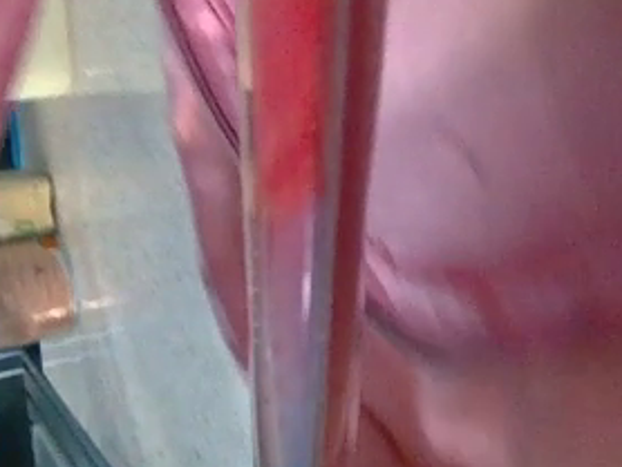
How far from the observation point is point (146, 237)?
0.457 metres

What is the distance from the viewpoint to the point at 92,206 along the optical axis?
0.532m

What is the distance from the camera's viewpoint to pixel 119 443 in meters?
0.569

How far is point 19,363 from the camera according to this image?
31.15 inches

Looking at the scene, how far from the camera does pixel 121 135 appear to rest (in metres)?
0.467

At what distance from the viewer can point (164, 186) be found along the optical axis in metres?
0.427

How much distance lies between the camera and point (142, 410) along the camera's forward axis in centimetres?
51.4

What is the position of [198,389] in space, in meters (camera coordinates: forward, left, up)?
(0.433, 0.056, -0.077)

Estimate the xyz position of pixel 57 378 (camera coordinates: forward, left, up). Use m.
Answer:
(0.692, 0.202, -0.116)

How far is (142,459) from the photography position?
53.0 cm

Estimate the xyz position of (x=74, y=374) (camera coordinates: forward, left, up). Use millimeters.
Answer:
(639, 173, -103)

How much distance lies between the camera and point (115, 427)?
573mm
